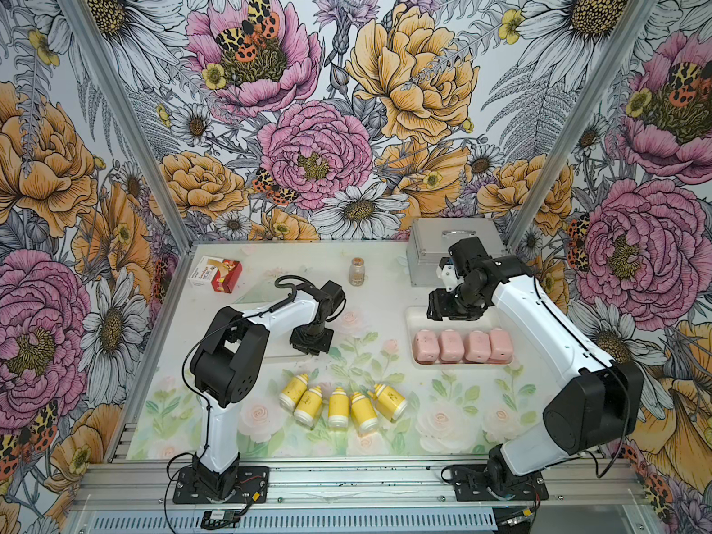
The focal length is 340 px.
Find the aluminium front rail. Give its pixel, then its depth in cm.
(357, 483), 77.3 cm
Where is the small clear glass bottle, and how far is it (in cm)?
(357, 267), 105.5 cm
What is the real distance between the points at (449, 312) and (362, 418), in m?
0.308
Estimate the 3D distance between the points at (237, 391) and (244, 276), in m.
0.676
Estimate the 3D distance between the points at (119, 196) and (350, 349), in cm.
74.0
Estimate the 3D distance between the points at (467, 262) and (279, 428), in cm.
58.6
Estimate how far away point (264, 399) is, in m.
0.879
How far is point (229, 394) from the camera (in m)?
0.515
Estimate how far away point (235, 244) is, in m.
1.278
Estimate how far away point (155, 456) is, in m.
0.797
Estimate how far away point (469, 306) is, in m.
0.695
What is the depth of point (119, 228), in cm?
89.3
